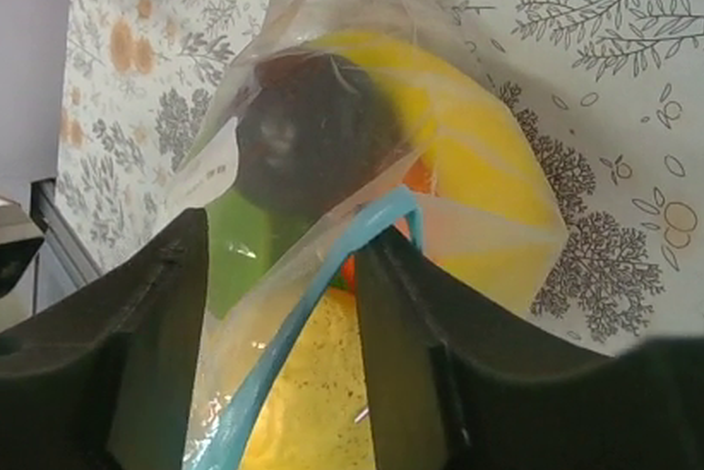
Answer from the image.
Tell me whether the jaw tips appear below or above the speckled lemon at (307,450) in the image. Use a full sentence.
In the image, the jaw tips are above the speckled lemon at (307,450).

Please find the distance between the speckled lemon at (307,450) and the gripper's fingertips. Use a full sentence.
The distance separating the speckled lemon at (307,450) from the fingertips is 10.6 centimetres.

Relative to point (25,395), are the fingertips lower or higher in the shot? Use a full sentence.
In the shot, the fingertips appear higher than point (25,395).

